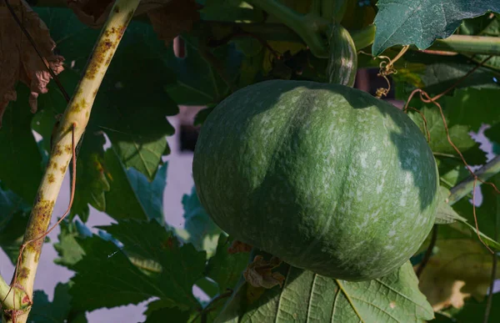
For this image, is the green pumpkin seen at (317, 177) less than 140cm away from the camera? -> Yes
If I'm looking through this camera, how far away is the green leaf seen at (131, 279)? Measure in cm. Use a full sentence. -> Relative to the camera, the green leaf seen at (131, 279) sits at a depth of 98.5cm.
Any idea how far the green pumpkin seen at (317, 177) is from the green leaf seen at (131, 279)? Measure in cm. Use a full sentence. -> The green pumpkin seen at (317, 177) and the green leaf seen at (131, 279) sit about 31.1cm from each other.
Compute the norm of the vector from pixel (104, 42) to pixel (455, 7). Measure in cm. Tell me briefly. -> Measured point to point, pixel (104, 42) and pixel (455, 7) are 26.0cm apart.
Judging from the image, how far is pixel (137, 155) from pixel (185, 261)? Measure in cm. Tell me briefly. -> Straight-line distance, pixel (137, 155) to pixel (185, 261): 11.4cm.
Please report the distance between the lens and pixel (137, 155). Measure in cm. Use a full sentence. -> Relative to the camera, pixel (137, 155) sits at a depth of 97.9cm.
